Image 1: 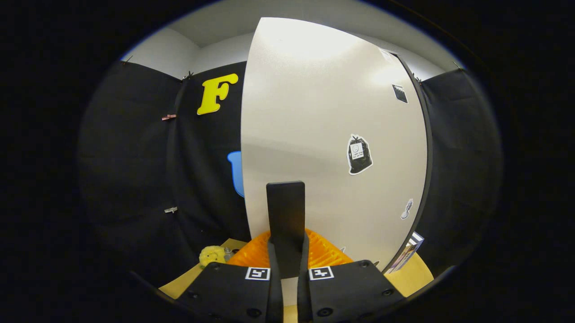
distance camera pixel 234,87 69.5 cm
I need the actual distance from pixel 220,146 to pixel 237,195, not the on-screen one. 32.6 cm
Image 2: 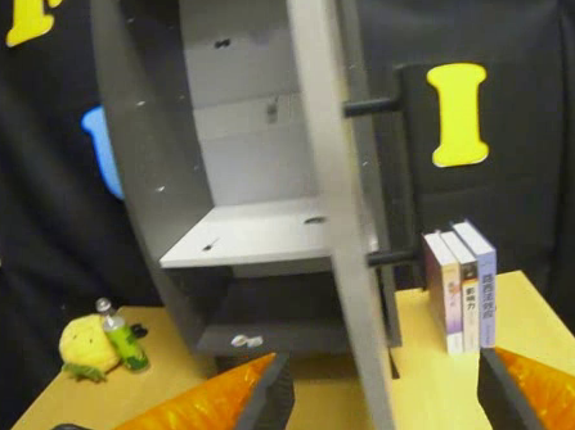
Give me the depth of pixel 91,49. 88.4 cm
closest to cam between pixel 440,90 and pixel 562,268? pixel 440,90
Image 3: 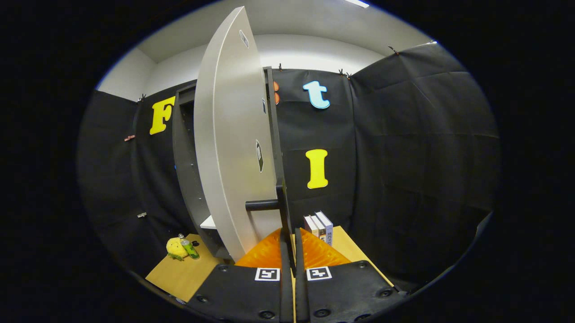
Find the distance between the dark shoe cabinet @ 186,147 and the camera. 44.5 cm
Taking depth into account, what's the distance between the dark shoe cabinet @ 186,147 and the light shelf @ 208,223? 33.9 cm
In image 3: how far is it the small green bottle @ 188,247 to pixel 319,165 100.9 cm
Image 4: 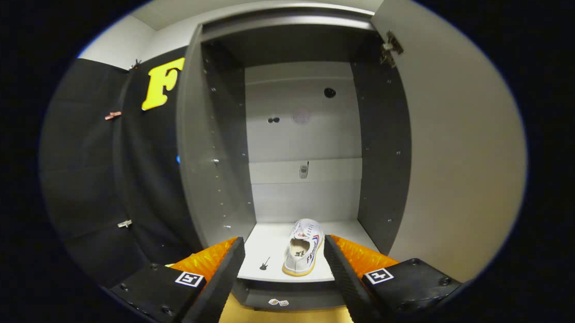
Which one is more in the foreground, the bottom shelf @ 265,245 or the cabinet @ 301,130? the bottom shelf
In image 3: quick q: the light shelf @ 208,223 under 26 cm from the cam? no
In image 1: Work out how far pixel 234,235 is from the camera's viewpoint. 80.6 cm
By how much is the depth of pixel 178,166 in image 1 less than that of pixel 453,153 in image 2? 31.6 cm
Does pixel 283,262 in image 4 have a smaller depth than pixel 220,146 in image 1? yes
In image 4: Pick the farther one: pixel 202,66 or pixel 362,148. pixel 362,148
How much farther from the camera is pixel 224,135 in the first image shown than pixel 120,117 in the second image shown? 17.8 cm
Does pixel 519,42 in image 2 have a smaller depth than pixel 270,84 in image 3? no
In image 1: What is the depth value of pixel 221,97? 70.7 cm
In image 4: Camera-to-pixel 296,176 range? 49.9 cm
